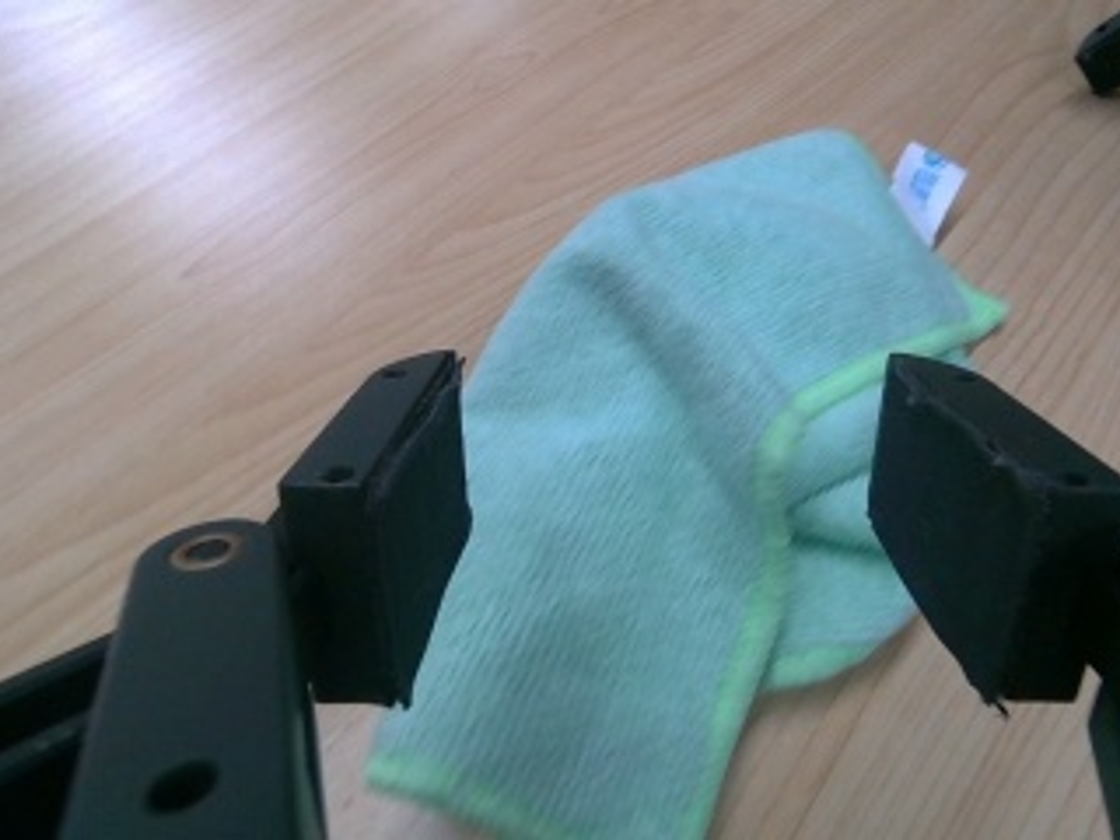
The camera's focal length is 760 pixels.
Prompt: From which side should air be blown at the white tag at (929, 176) to move it toward the photo's middle, right or left?
Response: Right

Prompt: If the robot turned its wrist camera as little as possible so that the white tag at (929, 176) ended up dead centre, would it turn left or right?
Response: Right

